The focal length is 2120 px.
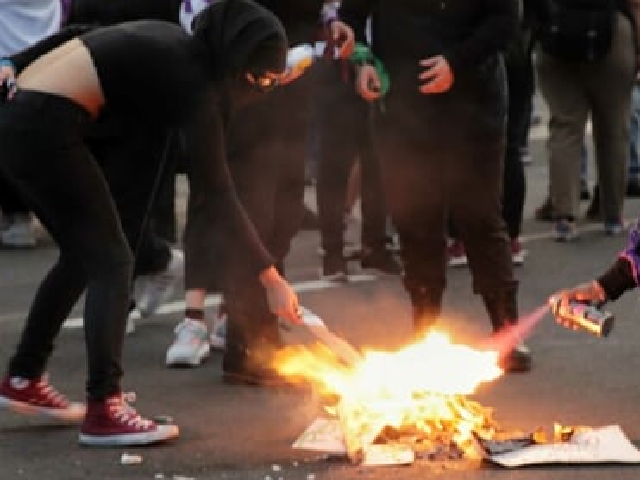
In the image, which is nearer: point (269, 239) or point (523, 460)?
point (523, 460)

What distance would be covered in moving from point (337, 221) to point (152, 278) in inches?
51.0

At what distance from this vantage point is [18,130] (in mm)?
7146

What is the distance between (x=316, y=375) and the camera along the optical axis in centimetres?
826

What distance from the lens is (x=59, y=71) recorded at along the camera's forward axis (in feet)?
23.4

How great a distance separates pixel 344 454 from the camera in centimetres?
717

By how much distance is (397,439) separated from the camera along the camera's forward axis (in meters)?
7.27

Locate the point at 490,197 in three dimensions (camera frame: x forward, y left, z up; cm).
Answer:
(856, -69, 17)

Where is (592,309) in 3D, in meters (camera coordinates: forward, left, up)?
(7.03, -0.90, -0.23)

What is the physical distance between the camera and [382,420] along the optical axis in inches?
284

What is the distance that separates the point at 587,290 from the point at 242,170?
1.92 m

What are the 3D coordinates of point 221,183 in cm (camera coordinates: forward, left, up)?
(690, 32, 18)

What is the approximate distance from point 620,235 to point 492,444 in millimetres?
5231

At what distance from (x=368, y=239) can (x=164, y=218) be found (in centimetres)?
109

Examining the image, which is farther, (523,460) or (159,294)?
(159,294)

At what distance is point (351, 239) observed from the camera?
40.3 feet

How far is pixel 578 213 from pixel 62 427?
6110mm

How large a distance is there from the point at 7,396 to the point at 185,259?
1.54 meters

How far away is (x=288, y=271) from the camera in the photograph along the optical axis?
11140 millimetres

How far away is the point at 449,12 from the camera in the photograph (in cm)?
848

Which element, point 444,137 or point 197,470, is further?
point 444,137
